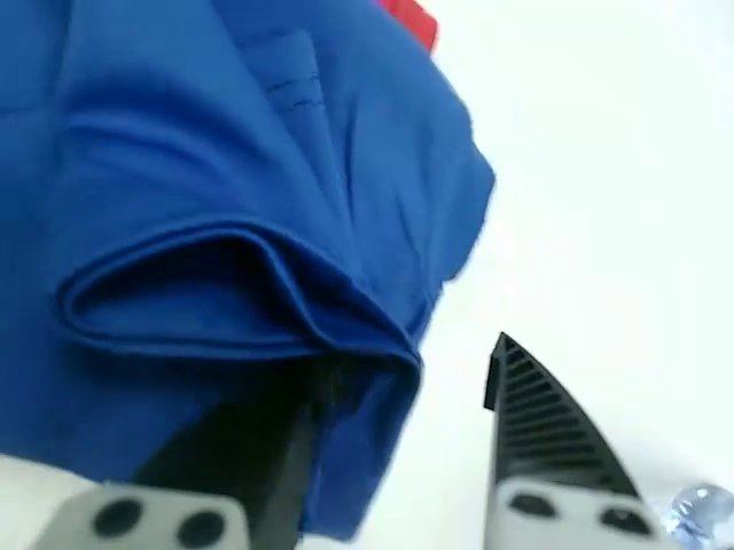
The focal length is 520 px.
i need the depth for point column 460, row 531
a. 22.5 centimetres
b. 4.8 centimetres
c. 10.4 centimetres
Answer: a
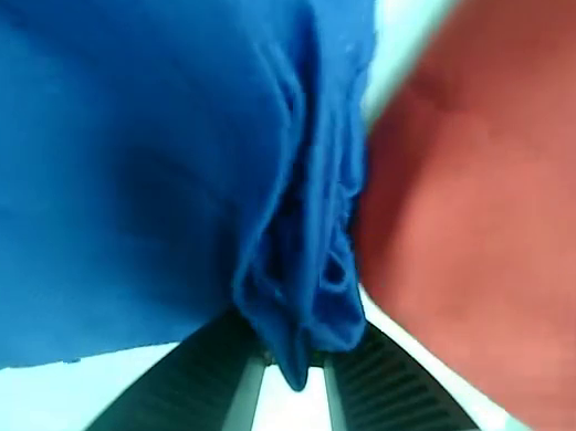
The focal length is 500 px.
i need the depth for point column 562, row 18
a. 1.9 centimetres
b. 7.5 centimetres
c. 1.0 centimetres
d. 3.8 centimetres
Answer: b
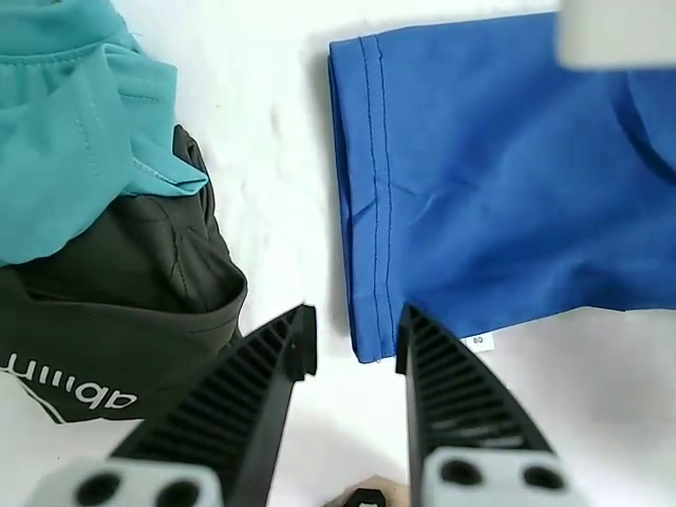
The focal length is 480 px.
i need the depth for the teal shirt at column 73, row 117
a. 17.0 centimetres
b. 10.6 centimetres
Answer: a
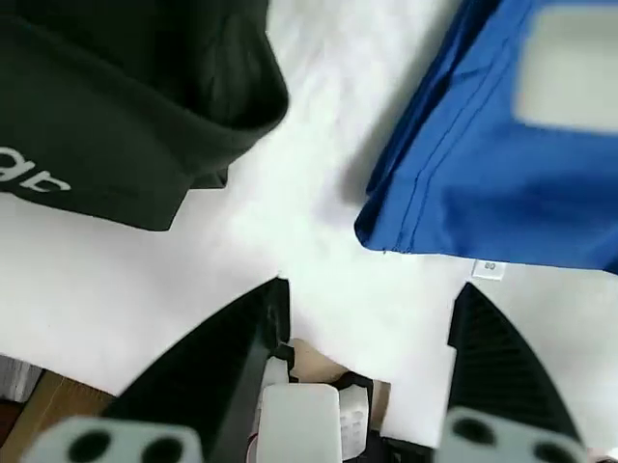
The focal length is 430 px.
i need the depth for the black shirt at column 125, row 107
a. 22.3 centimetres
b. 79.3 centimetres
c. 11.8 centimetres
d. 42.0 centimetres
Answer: c
